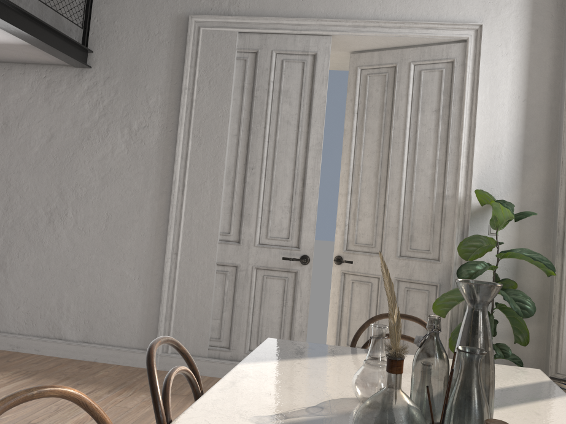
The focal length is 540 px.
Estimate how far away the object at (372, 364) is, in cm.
156.0
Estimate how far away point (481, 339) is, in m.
1.305
